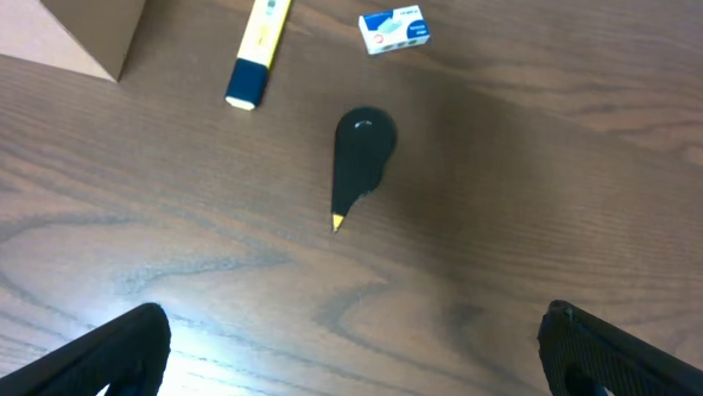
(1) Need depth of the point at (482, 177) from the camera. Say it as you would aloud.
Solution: three hundred twenty-seven millimetres
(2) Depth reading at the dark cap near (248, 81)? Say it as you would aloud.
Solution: two hundred eighty-six millimetres
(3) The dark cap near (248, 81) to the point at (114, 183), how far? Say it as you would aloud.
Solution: one hundred twenty-one millimetres
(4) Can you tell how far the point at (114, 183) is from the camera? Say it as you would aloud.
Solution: two hundred seventy-three millimetres
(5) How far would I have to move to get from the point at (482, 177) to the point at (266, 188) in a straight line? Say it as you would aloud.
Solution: one hundred seventy-nine millimetres
